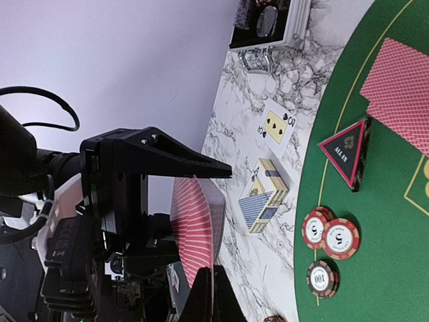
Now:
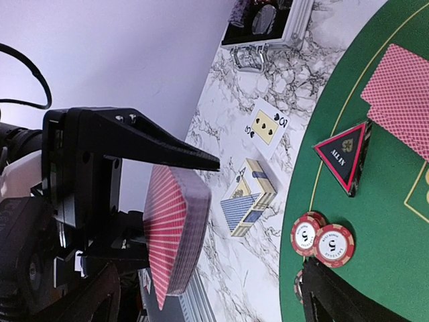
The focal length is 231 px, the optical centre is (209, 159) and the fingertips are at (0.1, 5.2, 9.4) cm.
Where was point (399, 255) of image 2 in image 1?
[400, 247]
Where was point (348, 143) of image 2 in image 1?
[350, 140]
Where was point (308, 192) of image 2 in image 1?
[316, 188]
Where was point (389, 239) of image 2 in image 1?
[391, 232]
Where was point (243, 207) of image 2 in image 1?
[259, 205]
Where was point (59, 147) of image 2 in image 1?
[96, 170]
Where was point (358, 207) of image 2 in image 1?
[361, 201]
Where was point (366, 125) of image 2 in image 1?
[366, 121]
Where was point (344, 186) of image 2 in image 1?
[347, 182]
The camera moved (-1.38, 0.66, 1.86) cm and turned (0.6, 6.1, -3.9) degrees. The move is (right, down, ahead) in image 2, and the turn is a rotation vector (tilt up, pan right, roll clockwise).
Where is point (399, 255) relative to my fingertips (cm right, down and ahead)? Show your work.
Same point in image 1: (400, 247)
Lens distortion: too large to triangulate
Depth ≈ 12.3 cm
Right of the camera ≈ 14.4 cm
Down from the camera ≈ 7.2 cm
From the fingertips = (right, down, depth) - fingertips = (14.4, 7.2, 12.3) - (0.1, 5.2, 9.4) = (14.3, 2.0, 2.9) cm
If I closed now, would that point be between the fingertips? no
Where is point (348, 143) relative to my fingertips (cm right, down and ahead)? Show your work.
Same point in image 1: (350, 140)
Lens distortion: significant, but it mostly cancels in the depth
With the camera's turn undone = (350, 140) rotated by (-0.6, -6.1, 3.9) degrees = (319, 152)
Shift in x = 319 - 348 = -29 px
Pixels from centre = 319 - 209 = 110 px
Depth = (focal length · move right - pixels from centre · move ahead) / shift = (231 · (-1.38) - 110 · 1.86) / (-29) = (-318.78 - 204.6) / (-29) = -523.38 / (-29) = 18.0 cm
Right of the camera ≈ 12.4 cm
Down from the camera ≈ -1.5 cm
From the fingertips = (right, down, depth) - fingertips = (12.4, -1.5, 18.0) - (0.1, 5.2, 9.4) = (12.3, -6.7, 8.6) cm
If I closed now, would that point be between the fingertips? no
